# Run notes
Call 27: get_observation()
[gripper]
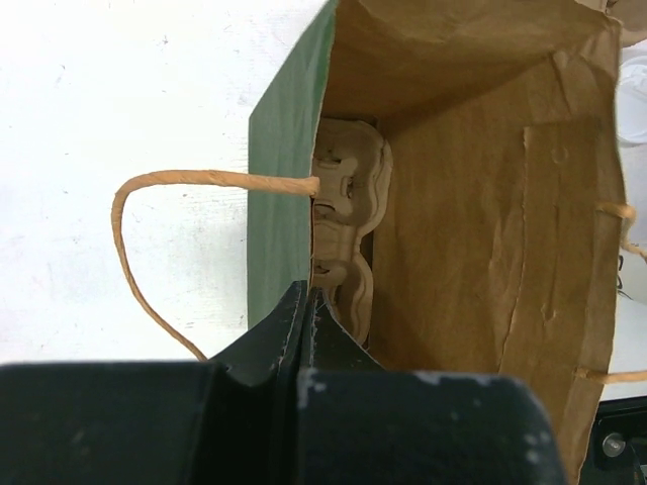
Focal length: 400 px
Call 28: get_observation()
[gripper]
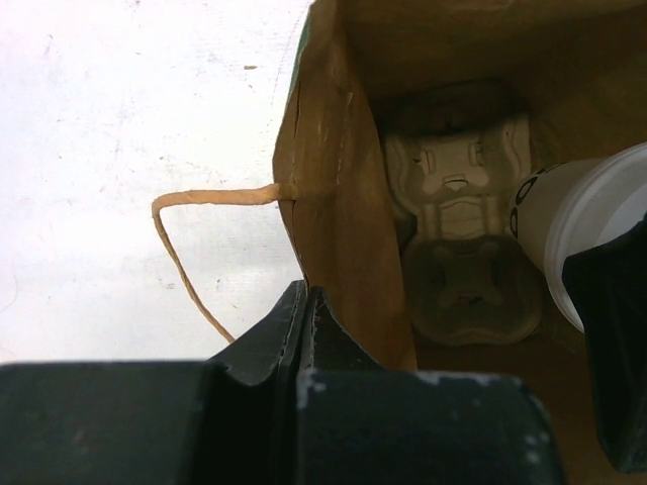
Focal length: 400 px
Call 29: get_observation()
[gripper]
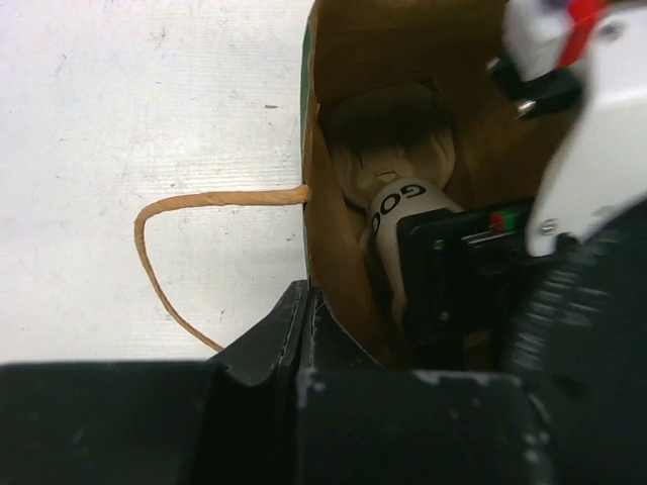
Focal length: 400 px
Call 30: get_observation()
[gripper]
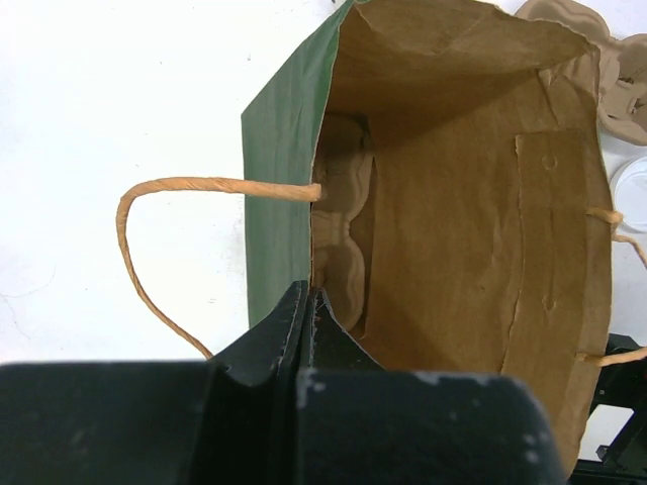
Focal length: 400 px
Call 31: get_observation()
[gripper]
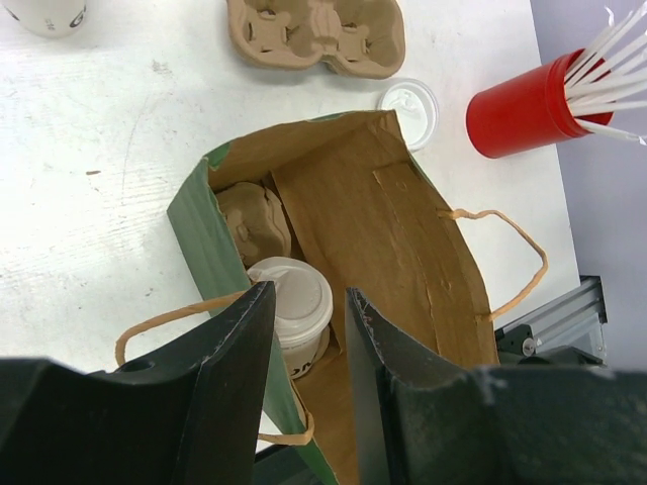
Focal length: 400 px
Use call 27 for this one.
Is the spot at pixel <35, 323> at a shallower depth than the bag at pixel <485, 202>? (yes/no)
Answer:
no
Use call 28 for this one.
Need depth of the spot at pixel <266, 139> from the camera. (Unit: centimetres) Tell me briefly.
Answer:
Roughly 37.8 centimetres from the viewpoint.
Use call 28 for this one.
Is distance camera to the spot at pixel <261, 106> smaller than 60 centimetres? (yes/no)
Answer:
yes
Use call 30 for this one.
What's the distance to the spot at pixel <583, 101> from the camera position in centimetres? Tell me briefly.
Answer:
18.1 centimetres or so.
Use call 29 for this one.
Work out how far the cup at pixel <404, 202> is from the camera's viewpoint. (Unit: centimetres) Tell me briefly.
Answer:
29.6 centimetres.
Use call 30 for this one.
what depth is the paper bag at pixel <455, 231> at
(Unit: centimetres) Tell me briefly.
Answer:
26.8 centimetres, roughly.
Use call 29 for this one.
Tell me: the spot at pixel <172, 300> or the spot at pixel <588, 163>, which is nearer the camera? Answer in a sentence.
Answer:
The spot at pixel <588, 163> is in front.
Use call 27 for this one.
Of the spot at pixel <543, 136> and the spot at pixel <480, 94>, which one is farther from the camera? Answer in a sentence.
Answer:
I'd go with the spot at pixel <480, 94>.
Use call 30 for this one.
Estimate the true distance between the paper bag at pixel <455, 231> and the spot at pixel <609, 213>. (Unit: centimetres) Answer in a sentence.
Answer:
I get 9.9 centimetres.
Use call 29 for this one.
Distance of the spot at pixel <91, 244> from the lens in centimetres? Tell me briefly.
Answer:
Roughly 38.8 centimetres from the viewpoint.
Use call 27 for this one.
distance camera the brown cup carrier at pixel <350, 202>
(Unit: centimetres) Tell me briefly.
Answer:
Maybe 34.8 centimetres.
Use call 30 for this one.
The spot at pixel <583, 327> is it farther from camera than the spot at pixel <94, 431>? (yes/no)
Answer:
yes
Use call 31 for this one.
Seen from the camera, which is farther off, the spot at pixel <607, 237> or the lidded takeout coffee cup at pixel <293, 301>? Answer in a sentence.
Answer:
The spot at pixel <607, 237> is farther.
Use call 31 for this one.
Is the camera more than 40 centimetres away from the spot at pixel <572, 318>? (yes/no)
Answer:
yes
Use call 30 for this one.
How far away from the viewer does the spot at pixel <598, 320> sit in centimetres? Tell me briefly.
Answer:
Maybe 18.6 centimetres.
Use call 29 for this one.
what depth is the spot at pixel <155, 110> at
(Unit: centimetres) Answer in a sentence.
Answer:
It's about 38.6 centimetres away.
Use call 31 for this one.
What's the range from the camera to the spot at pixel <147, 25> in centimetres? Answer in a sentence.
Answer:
I'd say 40.7 centimetres.
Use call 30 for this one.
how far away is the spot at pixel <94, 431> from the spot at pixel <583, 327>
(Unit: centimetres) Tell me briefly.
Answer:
Somewhere around 21.7 centimetres.
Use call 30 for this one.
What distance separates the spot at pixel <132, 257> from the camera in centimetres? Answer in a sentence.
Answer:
That's 44.8 centimetres.
